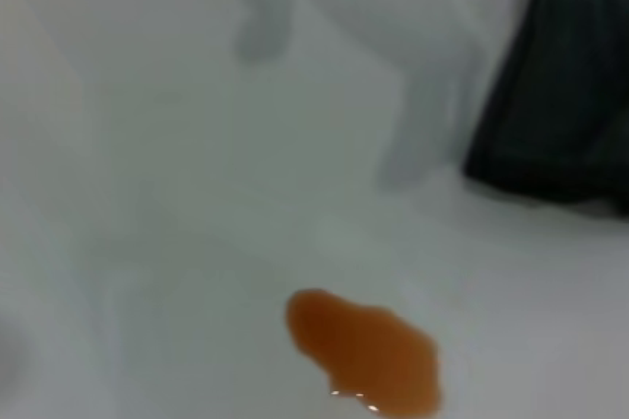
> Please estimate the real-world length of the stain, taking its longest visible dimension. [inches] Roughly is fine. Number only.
2
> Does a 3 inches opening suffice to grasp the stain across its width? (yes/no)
yes
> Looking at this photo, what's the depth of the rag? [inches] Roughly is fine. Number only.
12
